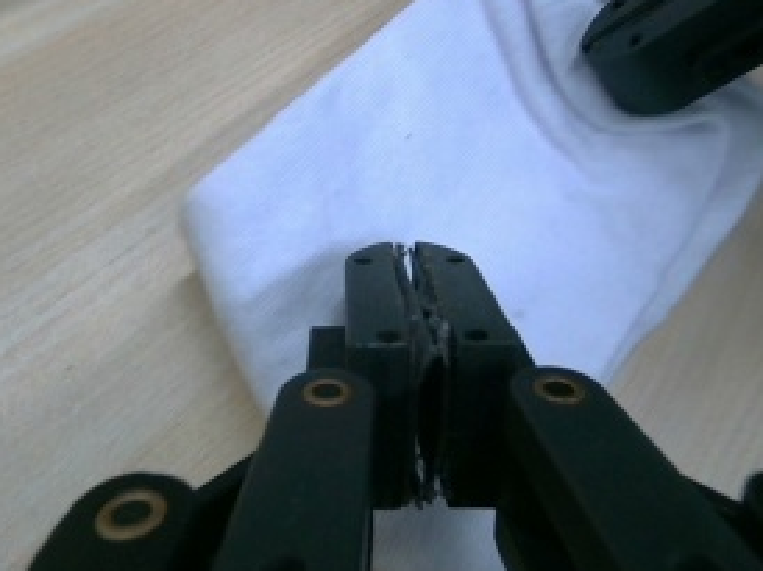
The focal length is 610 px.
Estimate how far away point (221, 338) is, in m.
0.117
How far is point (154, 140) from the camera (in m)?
0.130
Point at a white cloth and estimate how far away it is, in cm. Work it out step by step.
Position in the image: (491, 154)
Opposite edges: (352, 56), (612, 369)
Size in the image = √((612 - 352)² + (369 - 56)²) = 407 px
Actual size ≈ 9.3 cm
Distance from the camera = focal length × actual size / size in the image = 610 × 9.3 / 407 = 13.9 cm
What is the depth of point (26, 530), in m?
0.096
